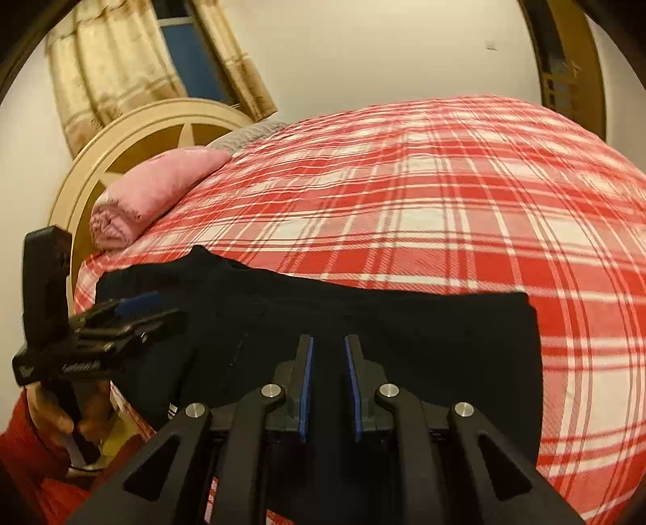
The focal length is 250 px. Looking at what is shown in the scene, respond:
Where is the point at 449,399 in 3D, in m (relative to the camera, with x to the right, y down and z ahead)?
(0.064, 0.062, 0.105)

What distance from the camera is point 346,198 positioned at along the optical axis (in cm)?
33.4

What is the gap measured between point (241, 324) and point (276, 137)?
1140 mm

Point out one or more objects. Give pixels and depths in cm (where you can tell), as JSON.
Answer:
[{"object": "rolled pink blanket", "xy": [154, 190], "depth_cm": 62.0}, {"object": "red plaid bed", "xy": [444, 202], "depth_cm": 24.5}, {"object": "round cream headboard", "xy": [133, 133]}]

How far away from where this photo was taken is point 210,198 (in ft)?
1.945

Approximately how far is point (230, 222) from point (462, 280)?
365mm

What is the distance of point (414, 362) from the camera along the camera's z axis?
0.129 m

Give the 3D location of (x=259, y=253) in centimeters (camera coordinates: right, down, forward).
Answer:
(-8.1, -3.1, 29.7)

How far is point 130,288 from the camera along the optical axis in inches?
11.88

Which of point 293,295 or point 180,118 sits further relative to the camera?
point 180,118

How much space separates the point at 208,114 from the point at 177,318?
1.662 metres

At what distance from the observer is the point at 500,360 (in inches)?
4.14

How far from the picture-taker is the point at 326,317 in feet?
0.591

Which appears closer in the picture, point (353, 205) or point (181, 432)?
point (181, 432)

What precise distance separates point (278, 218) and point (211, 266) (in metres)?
0.130

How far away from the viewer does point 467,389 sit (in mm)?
103

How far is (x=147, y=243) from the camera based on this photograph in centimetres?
52.5

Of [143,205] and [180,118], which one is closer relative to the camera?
[143,205]
